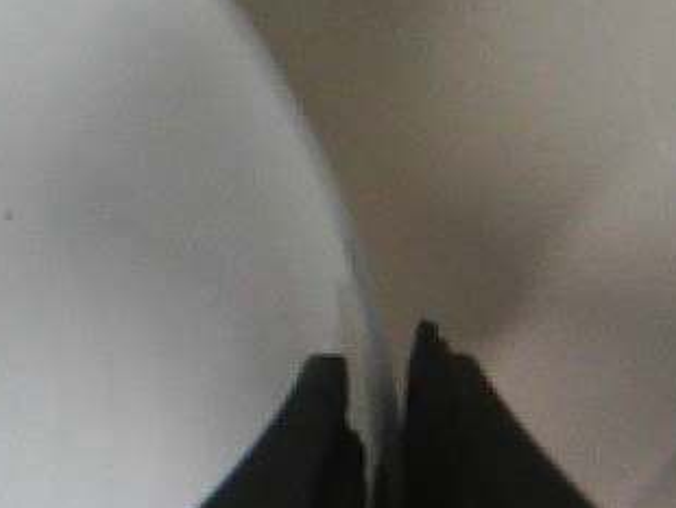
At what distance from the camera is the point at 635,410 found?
145 mm

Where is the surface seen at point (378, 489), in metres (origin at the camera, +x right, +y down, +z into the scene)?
(0.004, 0.025, 0.114)

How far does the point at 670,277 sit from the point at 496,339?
2.5cm

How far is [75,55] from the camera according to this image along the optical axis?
0.455 ft

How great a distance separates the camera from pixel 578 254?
140mm

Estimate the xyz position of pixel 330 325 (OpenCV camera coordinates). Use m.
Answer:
(-0.001, 0.009, 0.141)

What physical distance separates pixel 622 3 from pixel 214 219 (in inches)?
2.32

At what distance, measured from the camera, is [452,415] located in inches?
3.98

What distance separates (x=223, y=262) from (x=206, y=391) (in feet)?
0.059

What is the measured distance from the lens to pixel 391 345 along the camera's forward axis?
0.148 m

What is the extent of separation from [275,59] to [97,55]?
23 millimetres

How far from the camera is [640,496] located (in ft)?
0.484

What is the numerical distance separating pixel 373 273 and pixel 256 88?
0.030 meters

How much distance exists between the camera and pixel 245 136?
137 mm

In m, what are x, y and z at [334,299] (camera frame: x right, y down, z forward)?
(0.000, 0.006, 0.140)

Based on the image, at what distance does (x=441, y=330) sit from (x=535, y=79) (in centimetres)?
3.6

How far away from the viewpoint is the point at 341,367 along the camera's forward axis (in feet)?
0.381

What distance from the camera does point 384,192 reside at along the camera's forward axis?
0.468ft
